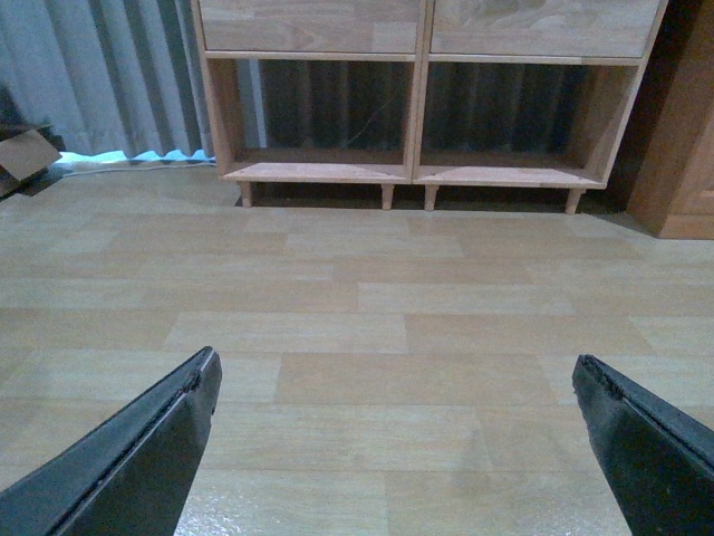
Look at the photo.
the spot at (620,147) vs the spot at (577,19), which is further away The spot at (620,147).
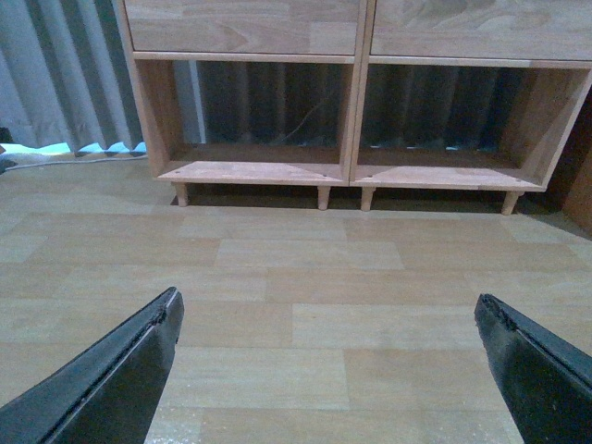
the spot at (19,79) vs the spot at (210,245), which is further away The spot at (19,79).
